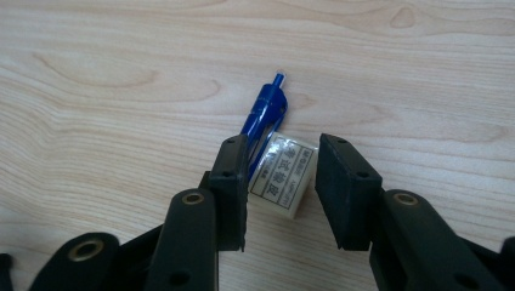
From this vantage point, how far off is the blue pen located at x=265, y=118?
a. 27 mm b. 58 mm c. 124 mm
c

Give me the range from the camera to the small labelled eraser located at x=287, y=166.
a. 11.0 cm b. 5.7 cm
a

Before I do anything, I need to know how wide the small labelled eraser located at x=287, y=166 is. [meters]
0.022 m.

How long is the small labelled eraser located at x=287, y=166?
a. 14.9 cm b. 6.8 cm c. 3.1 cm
c

